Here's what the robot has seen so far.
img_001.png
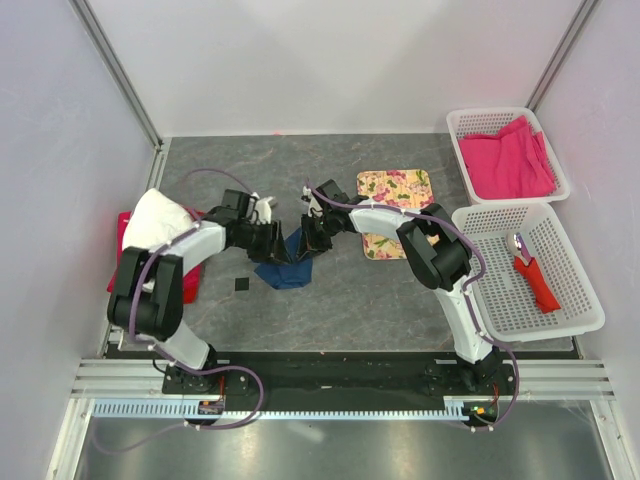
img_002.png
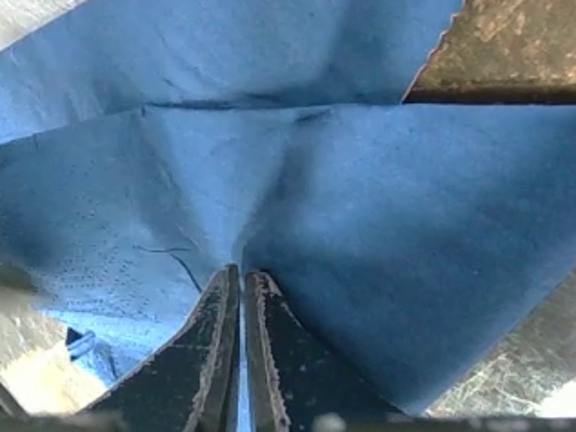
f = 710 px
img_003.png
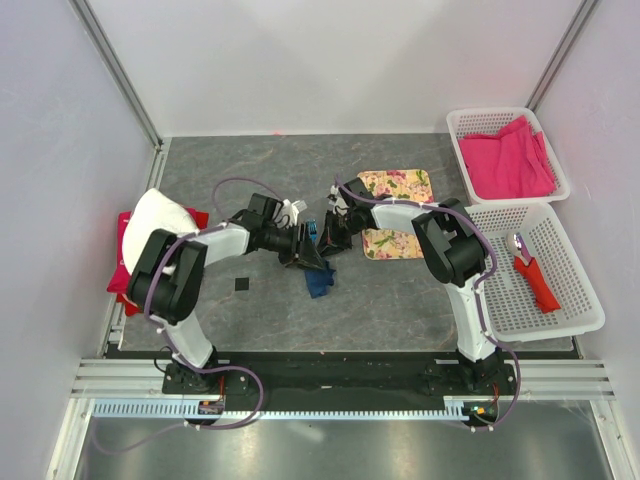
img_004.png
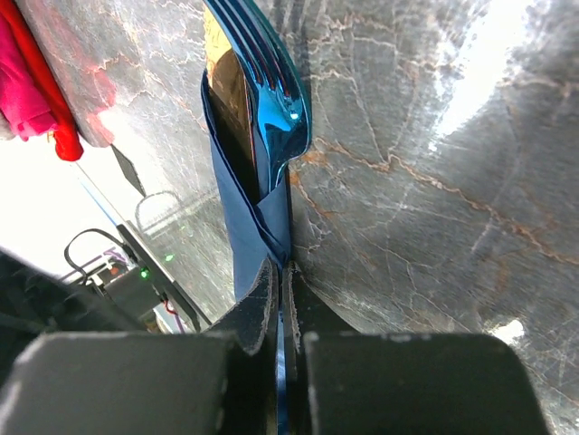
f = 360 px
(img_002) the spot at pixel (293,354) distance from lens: 4.0 inches
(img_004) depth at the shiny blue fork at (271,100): 3.7 inches
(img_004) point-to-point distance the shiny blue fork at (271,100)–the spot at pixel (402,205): 1.7 inches
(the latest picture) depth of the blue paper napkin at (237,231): 5.9 inches
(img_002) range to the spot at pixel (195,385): 3.5 inches
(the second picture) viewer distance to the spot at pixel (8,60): 7.0 inches
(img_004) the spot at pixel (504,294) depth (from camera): 3.0 inches
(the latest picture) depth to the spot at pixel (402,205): 3.4 inches
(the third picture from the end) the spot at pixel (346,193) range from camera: 4.3 inches
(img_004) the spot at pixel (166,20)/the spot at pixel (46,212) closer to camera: the spot at pixel (166,20)
